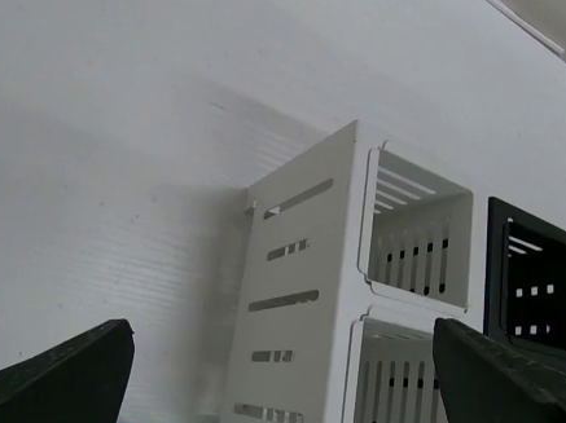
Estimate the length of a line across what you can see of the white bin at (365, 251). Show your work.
Actual size ≈ 14.8 cm
Edges: (240, 301), (481, 323)
Size in the image = √((481 − 240)² + (323 − 301)²) = 242 px
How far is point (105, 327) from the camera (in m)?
0.136
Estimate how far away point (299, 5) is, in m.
0.426
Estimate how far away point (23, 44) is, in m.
0.305
